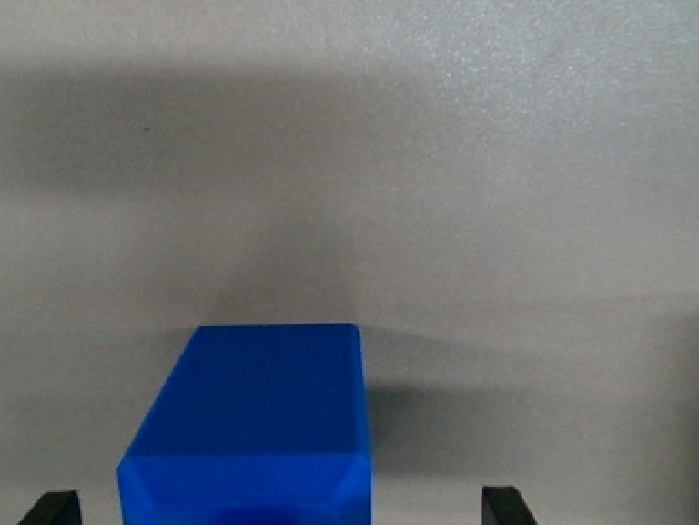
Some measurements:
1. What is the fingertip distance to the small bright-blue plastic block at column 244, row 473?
3 centimetres.
